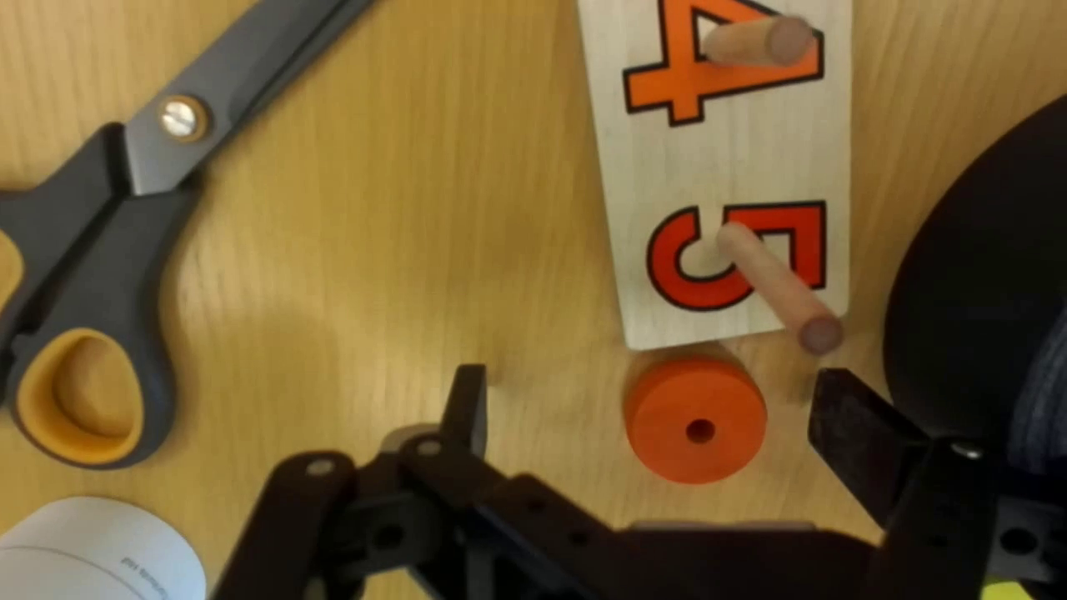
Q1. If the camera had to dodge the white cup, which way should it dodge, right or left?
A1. right

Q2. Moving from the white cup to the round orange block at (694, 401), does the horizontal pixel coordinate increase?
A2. yes

